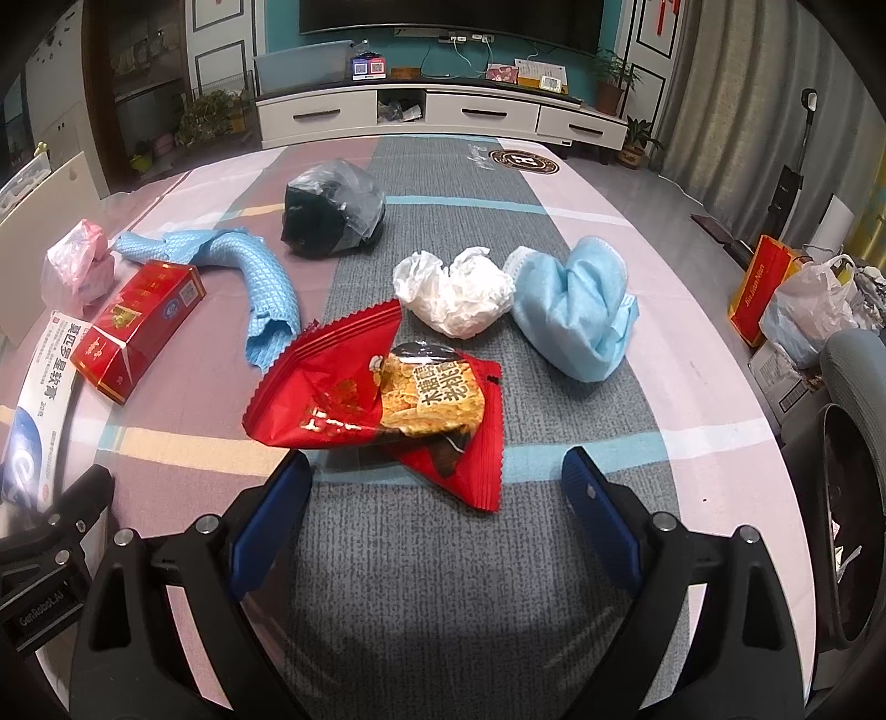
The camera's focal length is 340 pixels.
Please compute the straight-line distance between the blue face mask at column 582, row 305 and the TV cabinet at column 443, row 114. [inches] About 70.3 inches.
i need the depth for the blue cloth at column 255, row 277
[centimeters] About 15.7 centimeters.
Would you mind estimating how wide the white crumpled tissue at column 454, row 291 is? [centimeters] About 4.2 centimeters.
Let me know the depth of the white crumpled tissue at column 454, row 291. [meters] About 0.143 meters.
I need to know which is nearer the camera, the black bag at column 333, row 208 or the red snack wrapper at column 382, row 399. The red snack wrapper.
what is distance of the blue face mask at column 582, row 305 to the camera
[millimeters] About 114 millimeters.
